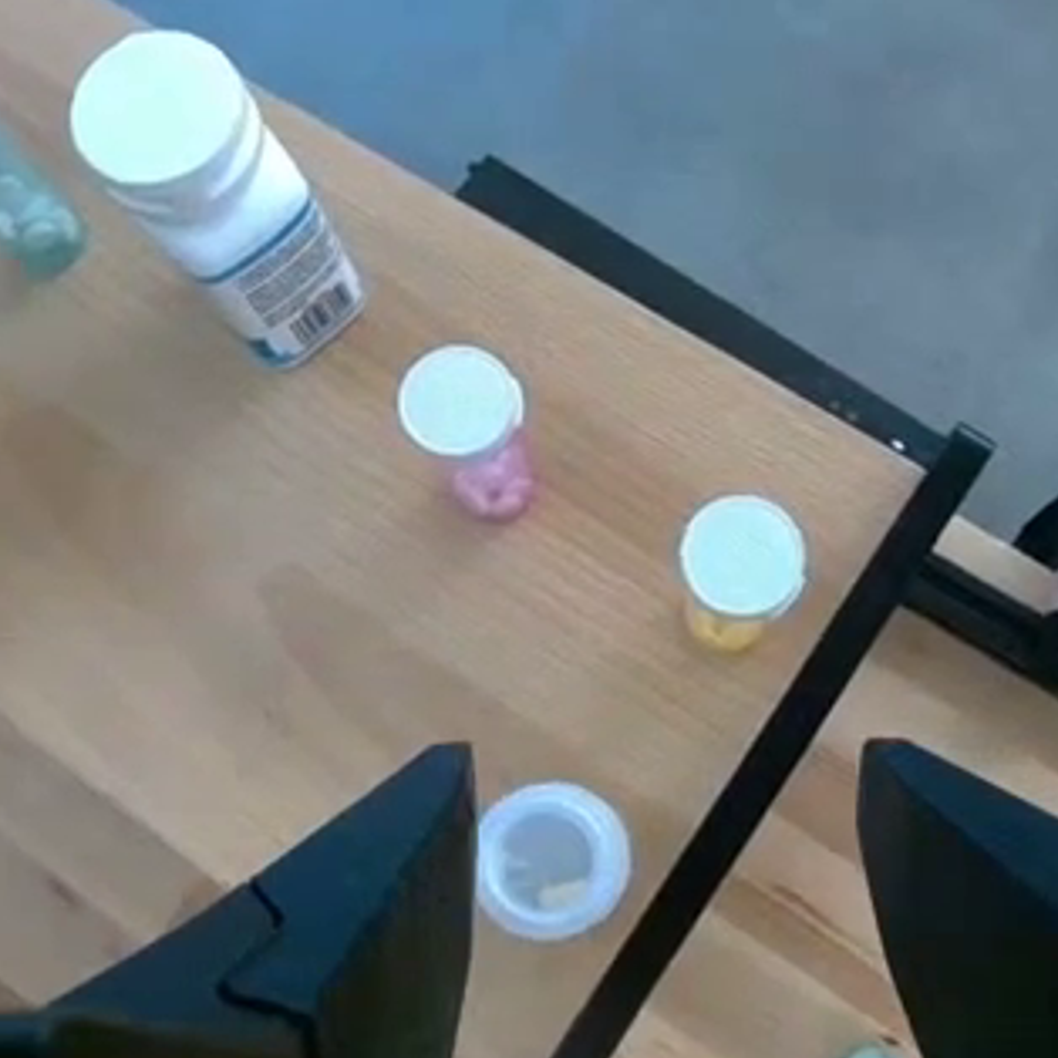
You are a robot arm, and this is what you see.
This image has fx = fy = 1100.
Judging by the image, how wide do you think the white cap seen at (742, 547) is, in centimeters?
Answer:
2.6 cm
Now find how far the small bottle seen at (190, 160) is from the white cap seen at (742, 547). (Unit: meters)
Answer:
0.148 m
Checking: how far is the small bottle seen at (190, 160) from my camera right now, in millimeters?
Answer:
238 mm
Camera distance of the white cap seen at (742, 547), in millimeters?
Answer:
235 mm
